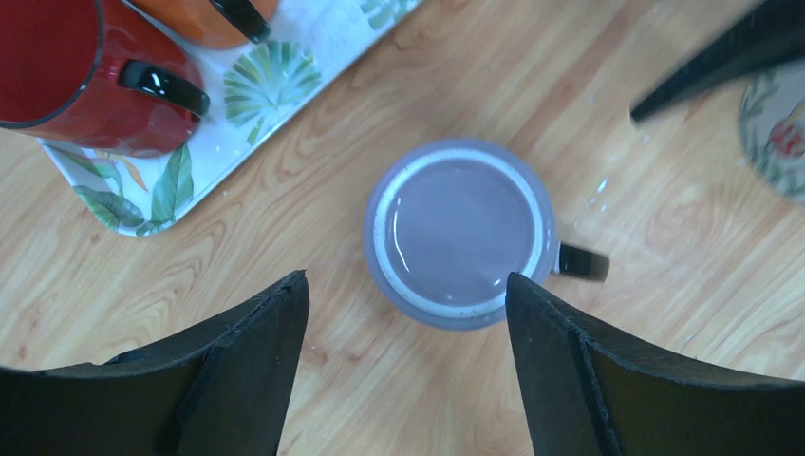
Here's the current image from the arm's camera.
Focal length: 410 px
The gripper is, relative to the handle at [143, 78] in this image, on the right.
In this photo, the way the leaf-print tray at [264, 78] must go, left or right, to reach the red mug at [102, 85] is left.
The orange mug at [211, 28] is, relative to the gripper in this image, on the left.
